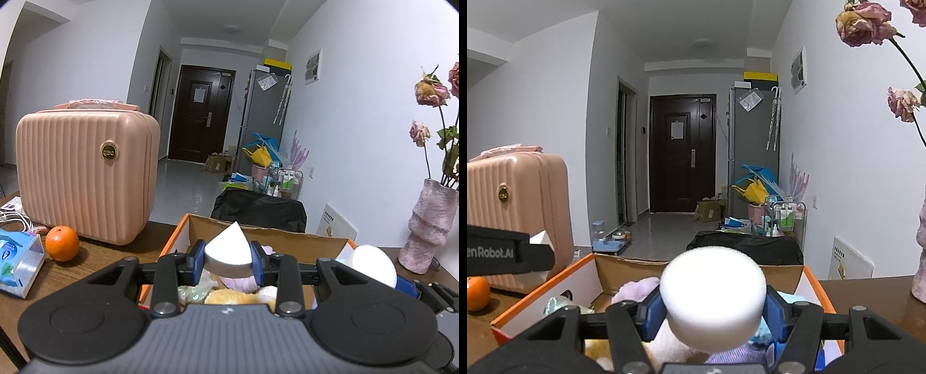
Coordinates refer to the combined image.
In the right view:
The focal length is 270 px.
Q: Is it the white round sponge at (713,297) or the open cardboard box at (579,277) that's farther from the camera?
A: That's the open cardboard box.
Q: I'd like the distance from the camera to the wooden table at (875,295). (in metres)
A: It's 0.353 metres away.
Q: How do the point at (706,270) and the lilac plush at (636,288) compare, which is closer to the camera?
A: Going with the point at (706,270).
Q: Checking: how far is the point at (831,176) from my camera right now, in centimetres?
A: I'd estimate 138.6 centimetres.
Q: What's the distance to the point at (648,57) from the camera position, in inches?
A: 160.3 inches from the camera.
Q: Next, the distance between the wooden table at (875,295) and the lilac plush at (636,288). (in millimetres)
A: approx 391 millimetres
